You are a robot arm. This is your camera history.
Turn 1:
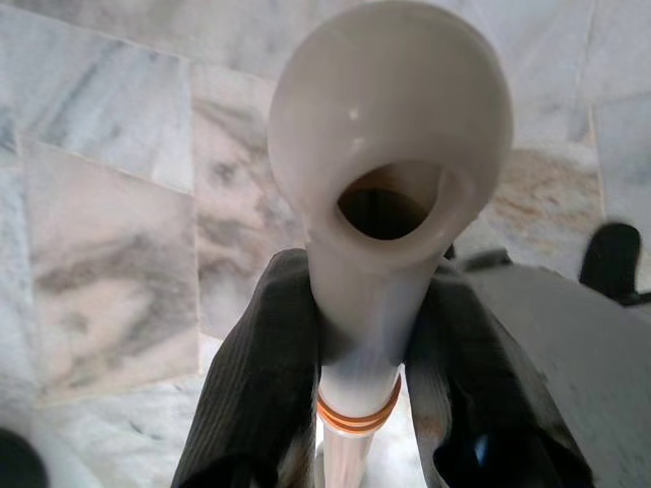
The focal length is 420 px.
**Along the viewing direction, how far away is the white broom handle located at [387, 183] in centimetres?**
6.4

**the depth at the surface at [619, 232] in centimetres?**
62.3

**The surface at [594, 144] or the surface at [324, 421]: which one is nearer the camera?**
surface at [324, 421]

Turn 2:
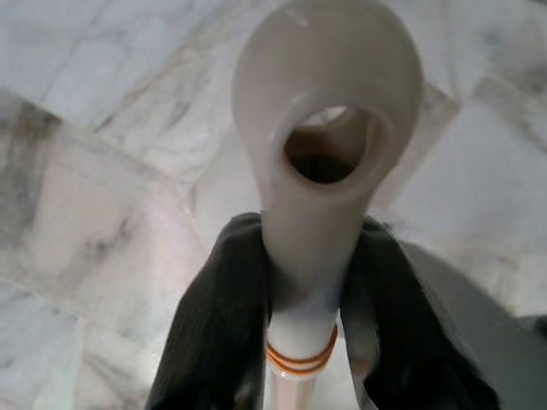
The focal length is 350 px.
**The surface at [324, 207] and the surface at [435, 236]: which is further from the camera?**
surface at [435, 236]

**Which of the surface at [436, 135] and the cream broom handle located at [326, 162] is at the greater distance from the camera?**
surface at [436, 135]

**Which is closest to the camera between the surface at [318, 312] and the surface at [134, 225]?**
surface at [318, 312]

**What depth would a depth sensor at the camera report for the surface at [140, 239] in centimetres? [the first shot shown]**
72.1

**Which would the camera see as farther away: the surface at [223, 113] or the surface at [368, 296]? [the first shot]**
surface at [223, 113]

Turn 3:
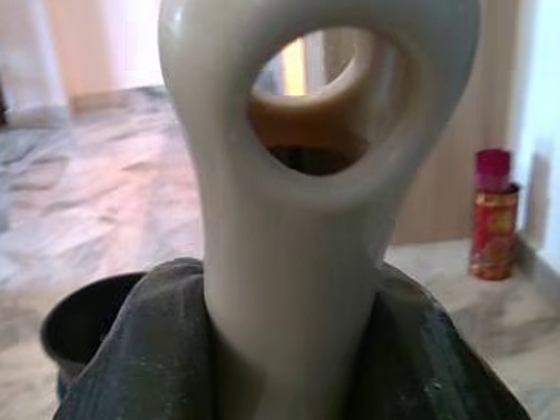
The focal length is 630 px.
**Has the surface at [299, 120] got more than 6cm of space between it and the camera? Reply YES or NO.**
YES.

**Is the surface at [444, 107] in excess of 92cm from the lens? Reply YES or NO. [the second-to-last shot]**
NO.

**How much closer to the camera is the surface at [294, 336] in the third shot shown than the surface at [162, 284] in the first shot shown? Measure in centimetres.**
65.4

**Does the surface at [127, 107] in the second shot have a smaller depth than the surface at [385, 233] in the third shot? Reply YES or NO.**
NO.

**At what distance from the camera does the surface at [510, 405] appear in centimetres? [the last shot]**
6.7

